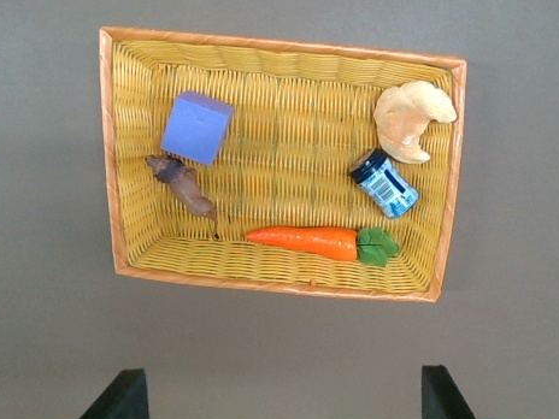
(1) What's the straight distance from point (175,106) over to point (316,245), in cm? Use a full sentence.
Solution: From point (175,106) to point (316,245) it is 23.1 cm.
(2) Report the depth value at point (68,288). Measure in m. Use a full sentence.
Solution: The camera is separated from point (68,288) by 0.657 m.
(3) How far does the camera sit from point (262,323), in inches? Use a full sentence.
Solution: Looking through the camera, point (262,323) is about 25.3 in away.
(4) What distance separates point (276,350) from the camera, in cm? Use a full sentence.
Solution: The camera sees point (276,350) at a depth of 65.2 cm.
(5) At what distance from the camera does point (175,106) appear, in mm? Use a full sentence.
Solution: From the lens, point (175,106) is about 512 mm away.
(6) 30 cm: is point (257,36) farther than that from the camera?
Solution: Yes
